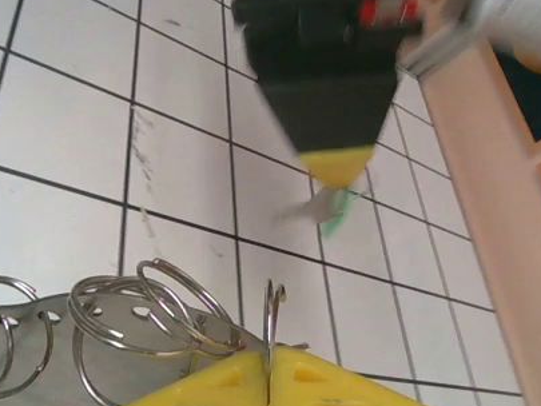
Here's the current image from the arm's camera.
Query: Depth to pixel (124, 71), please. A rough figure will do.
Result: 44 centimetres
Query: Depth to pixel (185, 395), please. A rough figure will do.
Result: 7 centimetres
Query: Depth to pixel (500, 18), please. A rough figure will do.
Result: 20 centimetres
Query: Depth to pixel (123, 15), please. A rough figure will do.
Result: 47 centimetres
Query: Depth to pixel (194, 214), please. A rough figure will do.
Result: 42 centimetres
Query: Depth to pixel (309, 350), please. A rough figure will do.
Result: 43 centimetres
